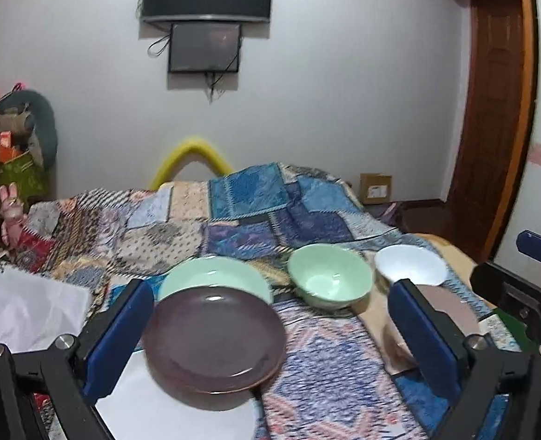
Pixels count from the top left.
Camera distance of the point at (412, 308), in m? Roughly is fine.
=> It's about 0.1 m away.
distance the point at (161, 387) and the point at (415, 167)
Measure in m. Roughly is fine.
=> I'd say 2.3 m.
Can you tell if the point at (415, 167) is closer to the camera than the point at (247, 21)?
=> No.
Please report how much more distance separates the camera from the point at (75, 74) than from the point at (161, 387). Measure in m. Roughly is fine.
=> That's about 0.9 m.
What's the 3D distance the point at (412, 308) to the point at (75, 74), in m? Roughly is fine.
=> They're about 1.8 m apart.
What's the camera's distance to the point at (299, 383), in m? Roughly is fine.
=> 0.3 m, roughly.
